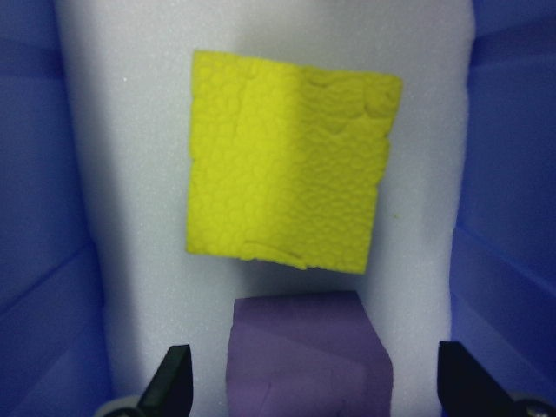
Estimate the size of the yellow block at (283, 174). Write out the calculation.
Physical size ≈ 5.7 cm
Opposite edges: (272, 261), (298, 66)
Size in pixels = √((298 - 272)² + (261 - 66)²) = 197 px
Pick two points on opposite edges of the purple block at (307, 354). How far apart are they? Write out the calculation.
Physical size ≈ 5.8 cm
Opposite edges: (228, 354), (387, 354)
Size in pixels = 387 - 228 = 159 px
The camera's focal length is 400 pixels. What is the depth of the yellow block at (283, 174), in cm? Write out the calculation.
Depth = focal length · physical size / size in pixels = 400 · 5.7 / 197 = 11.6 cm
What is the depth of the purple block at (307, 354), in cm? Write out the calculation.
Depth = focal length · physical size / size in pixels = 400 · 5.8 / 159 = 14.6 cm
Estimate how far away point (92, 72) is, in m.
0.165
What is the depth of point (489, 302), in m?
0.165
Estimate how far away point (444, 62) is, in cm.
17.1
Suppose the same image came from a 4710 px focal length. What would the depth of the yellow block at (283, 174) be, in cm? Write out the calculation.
Depth = focal length · physical size / size in pixels = 4710 · 5.7 / 197 = 136.3 cm
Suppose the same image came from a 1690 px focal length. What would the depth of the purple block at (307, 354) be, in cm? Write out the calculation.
Depth = focal length · physical size / size in pixels = 1690 · 5.8 / 159 = 61.6 cm
